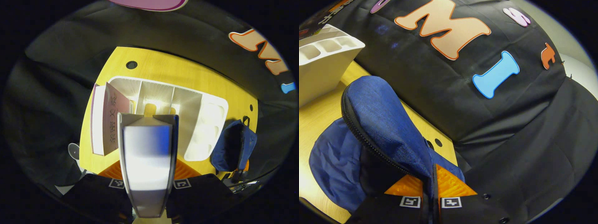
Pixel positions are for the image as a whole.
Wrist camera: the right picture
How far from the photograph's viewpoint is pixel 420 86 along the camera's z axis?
1.773ft

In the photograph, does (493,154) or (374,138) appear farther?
(493,154)

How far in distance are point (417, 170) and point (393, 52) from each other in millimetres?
568

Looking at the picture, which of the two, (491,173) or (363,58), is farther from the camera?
(491,173)

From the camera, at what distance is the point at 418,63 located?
1.590 feet

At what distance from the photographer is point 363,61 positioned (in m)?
0.434

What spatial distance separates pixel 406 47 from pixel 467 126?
1.894 feet

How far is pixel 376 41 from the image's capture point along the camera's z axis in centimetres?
39.0

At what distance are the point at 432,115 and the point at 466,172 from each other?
590 mm

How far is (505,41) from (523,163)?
0.858 m

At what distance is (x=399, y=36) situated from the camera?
397mm

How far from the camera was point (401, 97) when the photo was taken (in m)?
0.562

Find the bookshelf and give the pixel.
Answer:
(313, 66)

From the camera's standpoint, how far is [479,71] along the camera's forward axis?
0.525 m

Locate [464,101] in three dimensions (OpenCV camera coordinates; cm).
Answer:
(8.7, -6.3, 59.5)

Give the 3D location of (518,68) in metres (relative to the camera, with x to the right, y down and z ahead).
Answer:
(0.409, -0.283, 0.527)

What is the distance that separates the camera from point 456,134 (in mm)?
698

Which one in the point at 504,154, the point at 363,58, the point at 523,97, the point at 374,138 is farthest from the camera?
the point at 504,154
